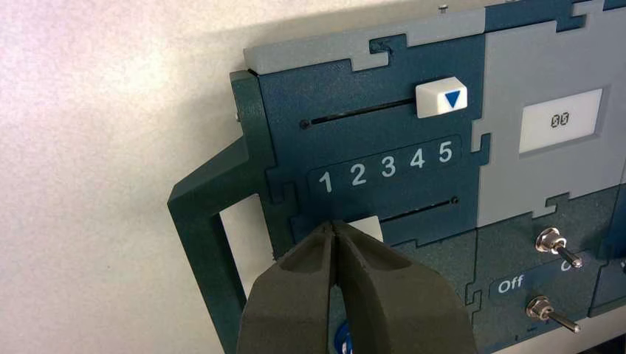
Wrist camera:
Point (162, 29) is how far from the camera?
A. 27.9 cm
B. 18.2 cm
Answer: B. 18.2 cm
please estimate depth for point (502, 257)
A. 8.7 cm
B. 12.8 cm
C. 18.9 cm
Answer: C. 18.9 cm
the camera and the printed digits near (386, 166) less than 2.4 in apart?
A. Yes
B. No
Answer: B. No
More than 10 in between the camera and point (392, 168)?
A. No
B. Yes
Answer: A. No
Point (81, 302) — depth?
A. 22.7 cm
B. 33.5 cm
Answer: A. 22.7 cm
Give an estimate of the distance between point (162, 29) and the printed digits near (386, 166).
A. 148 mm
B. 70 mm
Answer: A. 148 mm
